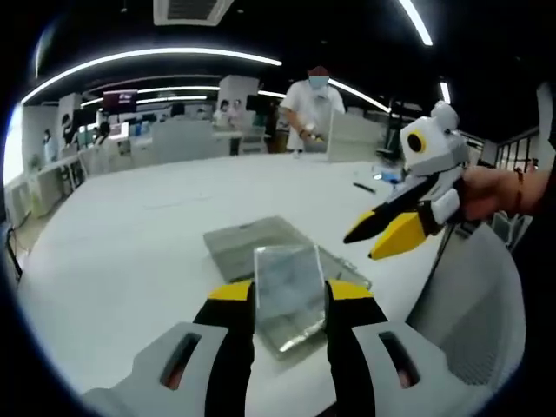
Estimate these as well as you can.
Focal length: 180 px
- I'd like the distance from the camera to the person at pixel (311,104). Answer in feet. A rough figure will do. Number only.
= 5
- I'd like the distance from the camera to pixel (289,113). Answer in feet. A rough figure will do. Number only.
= 5
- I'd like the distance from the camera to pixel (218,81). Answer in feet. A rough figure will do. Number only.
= 13
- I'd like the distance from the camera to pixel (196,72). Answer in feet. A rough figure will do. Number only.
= 11
